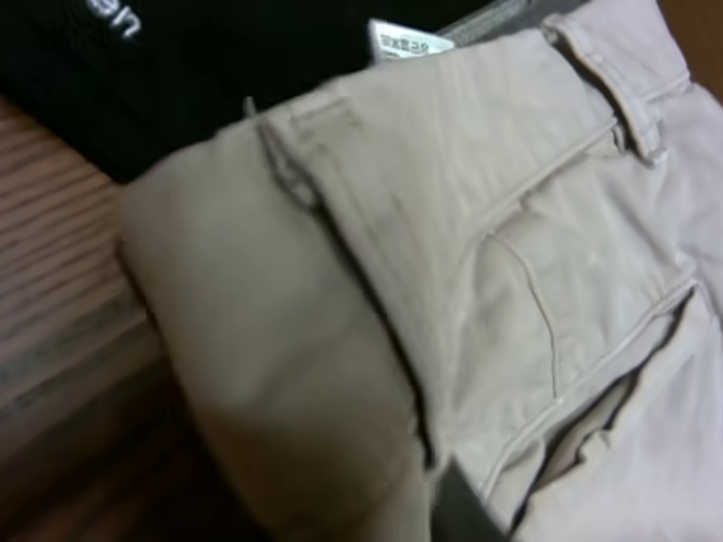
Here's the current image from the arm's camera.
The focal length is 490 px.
Depth aside, aligning with the pale beige shorts at pixel column 509, row 226 needs a move of 3.7 cm right and 2.2 cm up.
Along the tool axis, the pale beige shorts at pixel column 509, row 226 sits beyond the tool tip by 6.5 cm.
